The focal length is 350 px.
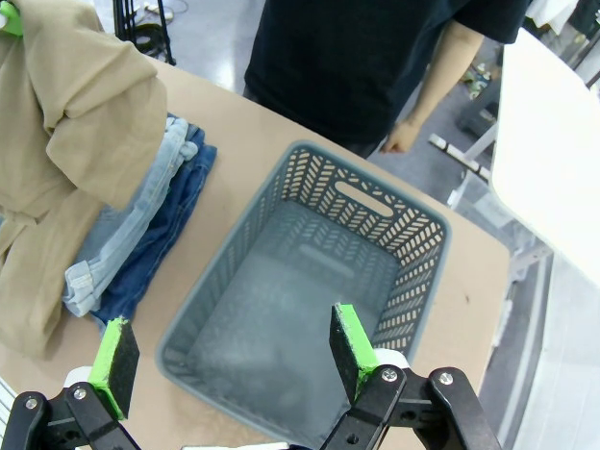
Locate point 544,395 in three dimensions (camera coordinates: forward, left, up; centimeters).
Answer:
(111.7, -108.4, -74.8)

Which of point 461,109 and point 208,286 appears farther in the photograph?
point 461,109

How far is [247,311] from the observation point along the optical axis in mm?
435

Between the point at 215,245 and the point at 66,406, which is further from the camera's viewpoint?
the point at 215,245

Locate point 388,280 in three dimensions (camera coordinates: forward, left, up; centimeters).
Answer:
(49.1, -13.0, -8.1)

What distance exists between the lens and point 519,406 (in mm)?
1185

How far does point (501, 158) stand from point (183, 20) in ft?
6.507

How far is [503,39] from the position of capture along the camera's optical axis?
427 mm

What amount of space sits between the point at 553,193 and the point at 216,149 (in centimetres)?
73.6

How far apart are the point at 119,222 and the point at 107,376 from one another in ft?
1.105

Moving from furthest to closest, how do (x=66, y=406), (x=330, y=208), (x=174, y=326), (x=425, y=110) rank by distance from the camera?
(x=425, y=110) > (x=330, y=208) > (x=174, y=326) > (x=66, y=406)

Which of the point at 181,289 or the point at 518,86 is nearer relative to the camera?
the point at 181,289

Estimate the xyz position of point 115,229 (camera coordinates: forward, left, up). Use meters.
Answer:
(0.373, 0.219, -0.004)

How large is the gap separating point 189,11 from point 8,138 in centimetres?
219.4

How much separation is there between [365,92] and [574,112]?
898 mm

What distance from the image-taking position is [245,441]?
0.371 m

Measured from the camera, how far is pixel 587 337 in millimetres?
1034

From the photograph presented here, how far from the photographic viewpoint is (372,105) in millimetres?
581

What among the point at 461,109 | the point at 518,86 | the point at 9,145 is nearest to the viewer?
the point at 9,145

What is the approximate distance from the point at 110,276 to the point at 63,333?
137 millimetres

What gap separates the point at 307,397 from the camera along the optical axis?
0.403m

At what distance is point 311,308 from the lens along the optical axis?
1.487 feet

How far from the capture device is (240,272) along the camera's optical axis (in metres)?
0.454
